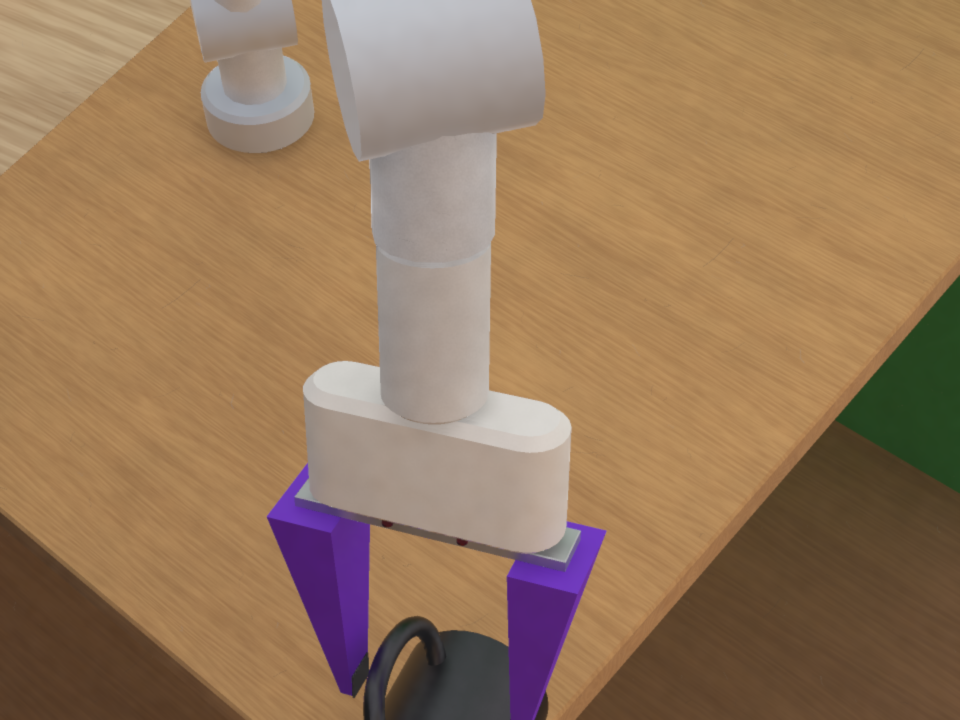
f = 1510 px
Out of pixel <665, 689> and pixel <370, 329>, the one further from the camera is pixel <665, 689>.
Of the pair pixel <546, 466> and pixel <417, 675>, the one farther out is pixel <417, 675>.
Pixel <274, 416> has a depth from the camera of 948mm.
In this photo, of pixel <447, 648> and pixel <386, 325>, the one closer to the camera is pixel <386, 325>.
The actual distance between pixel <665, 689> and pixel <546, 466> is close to 1231mm.
